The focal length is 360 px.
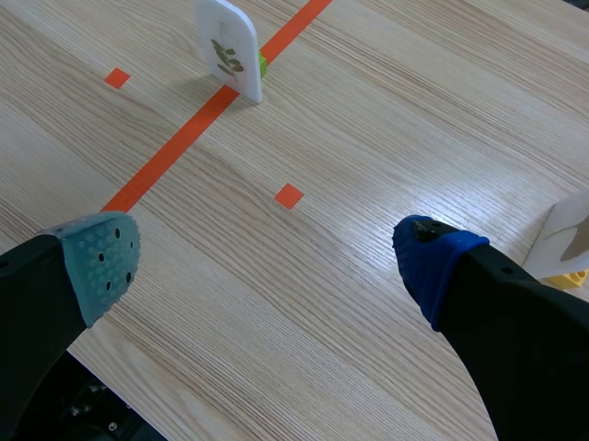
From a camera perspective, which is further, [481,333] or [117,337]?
[117,337]

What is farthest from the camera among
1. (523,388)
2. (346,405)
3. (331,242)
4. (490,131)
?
(490,131)

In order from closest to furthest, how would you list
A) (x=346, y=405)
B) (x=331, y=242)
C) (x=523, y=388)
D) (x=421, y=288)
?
(x=523, y=388) → (x=421, y=288) → (x=346, y=405) → (x=331, y=242)

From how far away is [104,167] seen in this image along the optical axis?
0.338 meters

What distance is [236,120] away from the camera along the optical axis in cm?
36.0

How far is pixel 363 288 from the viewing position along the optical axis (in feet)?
1.021

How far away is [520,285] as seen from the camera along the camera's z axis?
0.072 metres

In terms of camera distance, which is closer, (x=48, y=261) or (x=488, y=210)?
(x=48, y=261)

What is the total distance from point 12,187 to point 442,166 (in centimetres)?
40.6

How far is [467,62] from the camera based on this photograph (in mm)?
392

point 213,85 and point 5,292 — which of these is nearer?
point 5,292

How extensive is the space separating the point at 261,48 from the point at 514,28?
290 mm

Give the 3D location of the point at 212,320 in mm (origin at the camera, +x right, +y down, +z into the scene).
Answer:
(-73, 84, 297)

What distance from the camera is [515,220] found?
33.5 centimetres

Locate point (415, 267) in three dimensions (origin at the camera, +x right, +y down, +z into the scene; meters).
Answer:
(0.034, 0.015, 0.108)

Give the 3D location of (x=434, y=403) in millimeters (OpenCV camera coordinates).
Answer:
(107, 147, 283)

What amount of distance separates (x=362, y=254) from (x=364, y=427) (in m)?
0.138

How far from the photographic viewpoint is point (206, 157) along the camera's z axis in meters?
0.346

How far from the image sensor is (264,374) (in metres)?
0.285

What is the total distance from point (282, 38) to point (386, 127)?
154mm

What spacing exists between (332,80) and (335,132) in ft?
0.208

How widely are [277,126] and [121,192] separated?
0.161m

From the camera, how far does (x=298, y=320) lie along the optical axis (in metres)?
0.301
